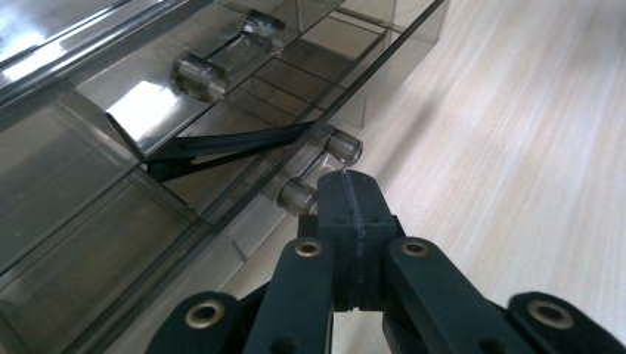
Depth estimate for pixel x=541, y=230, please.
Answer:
About 15.1 cm
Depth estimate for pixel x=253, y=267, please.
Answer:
About 14.3 cm
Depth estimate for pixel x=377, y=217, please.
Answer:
About 6.7 cm
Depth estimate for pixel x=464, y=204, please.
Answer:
About 16.0 cm
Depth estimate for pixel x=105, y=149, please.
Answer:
About 7.9 cm
